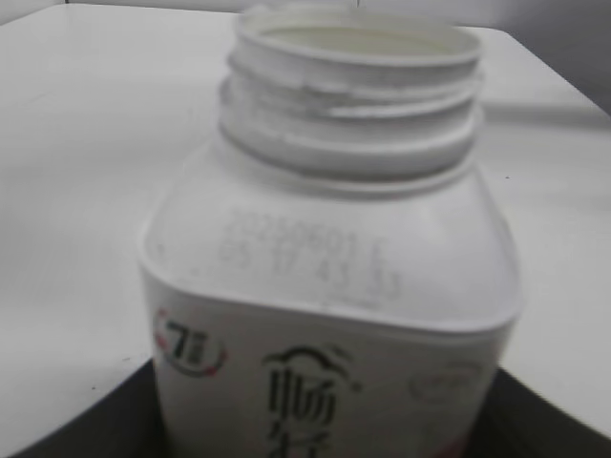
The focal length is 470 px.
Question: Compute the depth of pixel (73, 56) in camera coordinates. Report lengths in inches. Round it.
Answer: ~17in.

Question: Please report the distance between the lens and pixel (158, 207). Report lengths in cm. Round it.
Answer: ~24cm.

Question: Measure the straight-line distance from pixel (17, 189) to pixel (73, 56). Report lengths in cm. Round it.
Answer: ~24cm.

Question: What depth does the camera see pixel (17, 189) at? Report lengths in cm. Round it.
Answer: ~25cm.

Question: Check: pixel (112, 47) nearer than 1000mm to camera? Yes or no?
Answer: Yes.

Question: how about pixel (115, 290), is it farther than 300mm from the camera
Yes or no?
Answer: No.

